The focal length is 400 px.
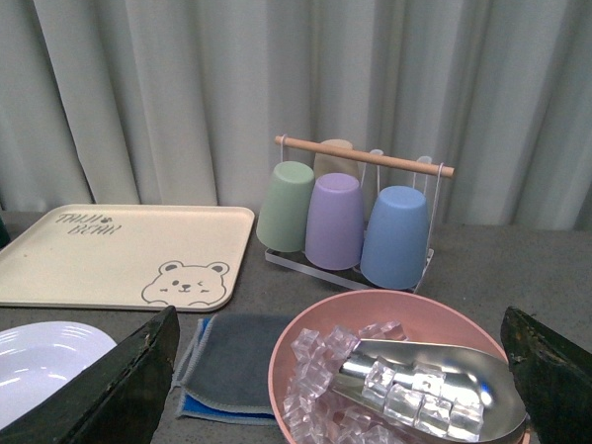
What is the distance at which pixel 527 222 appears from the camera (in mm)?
723

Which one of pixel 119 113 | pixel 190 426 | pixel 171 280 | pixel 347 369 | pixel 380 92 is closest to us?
pixel 347 369

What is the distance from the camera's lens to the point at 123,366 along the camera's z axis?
0.075 meters

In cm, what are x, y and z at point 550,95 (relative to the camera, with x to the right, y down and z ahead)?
(40.2, -20.0, 61.4)

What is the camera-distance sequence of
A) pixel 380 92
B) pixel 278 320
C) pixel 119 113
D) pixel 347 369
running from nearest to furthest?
pixel 347 369, pixel 278 320, pixel 380 92, pixel 119 113

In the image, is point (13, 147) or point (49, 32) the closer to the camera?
point (49, 32)

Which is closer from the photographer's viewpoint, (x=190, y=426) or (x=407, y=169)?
(x=190, y=426)

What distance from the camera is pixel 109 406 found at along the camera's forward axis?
68mm

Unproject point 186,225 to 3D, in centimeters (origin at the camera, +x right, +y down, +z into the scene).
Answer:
(-19.4, 0.7, 69.7)

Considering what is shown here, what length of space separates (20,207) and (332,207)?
668mm

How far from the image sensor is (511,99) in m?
0.608

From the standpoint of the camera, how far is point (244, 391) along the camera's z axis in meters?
0.391

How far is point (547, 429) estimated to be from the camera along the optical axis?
8.3cm

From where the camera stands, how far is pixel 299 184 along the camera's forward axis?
48.7 cm

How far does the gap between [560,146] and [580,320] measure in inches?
12.07

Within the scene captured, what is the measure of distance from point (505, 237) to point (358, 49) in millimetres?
394

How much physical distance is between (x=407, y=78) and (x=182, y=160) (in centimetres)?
39.9

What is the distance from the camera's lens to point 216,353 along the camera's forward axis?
0.435 m

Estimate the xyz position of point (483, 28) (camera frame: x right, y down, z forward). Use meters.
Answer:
(0.281, -0.290, 0.585)

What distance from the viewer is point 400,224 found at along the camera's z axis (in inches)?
16.83

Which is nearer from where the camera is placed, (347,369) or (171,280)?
(347,369)

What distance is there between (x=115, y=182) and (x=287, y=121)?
0.338 m

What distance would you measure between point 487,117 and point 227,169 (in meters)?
0.447
